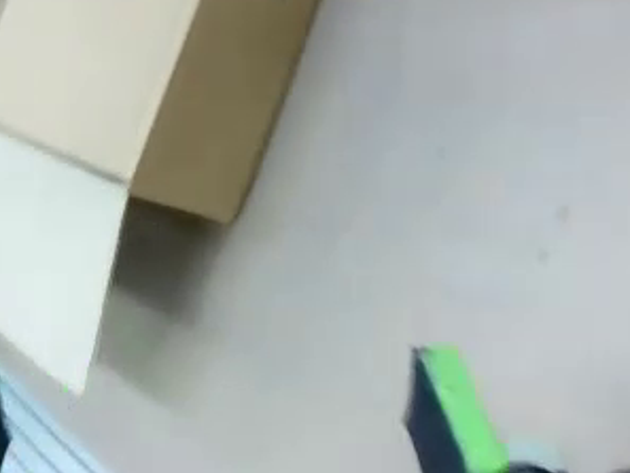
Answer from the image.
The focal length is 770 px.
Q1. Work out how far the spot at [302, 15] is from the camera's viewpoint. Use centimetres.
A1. about 46.7 cm

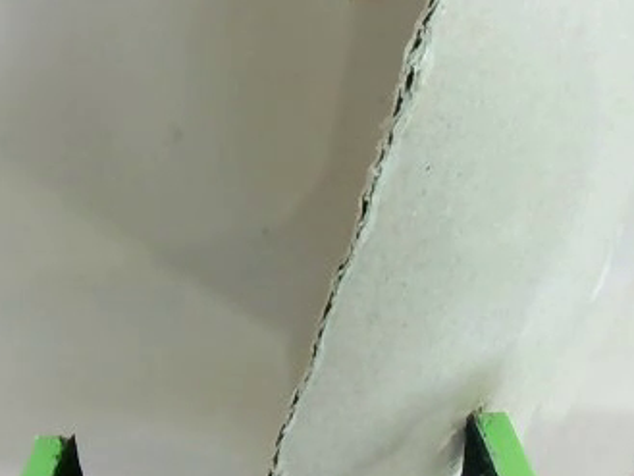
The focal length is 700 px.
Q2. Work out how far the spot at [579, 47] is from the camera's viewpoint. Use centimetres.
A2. about 11.5 cm

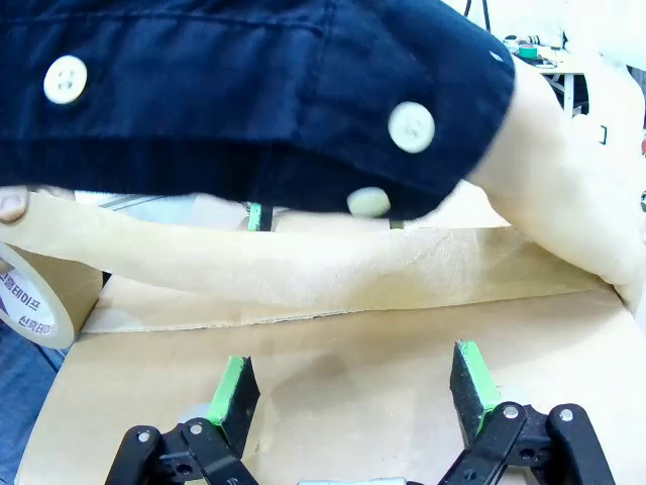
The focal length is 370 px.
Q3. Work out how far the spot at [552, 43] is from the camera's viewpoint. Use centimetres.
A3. about 157.5 cm

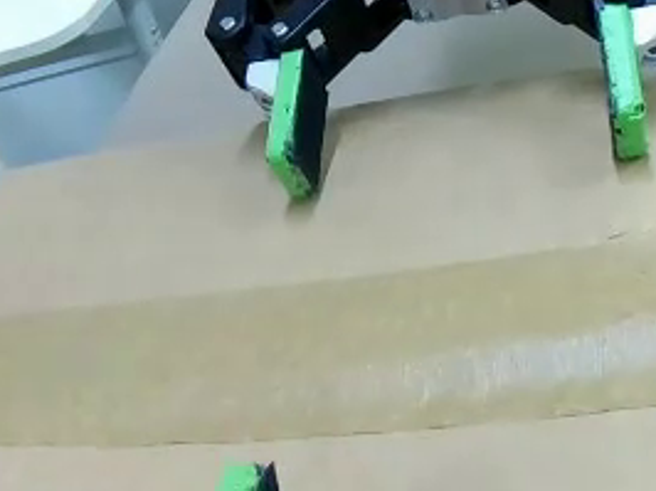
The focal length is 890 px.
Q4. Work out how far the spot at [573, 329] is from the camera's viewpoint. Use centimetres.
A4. about 18.6 cm

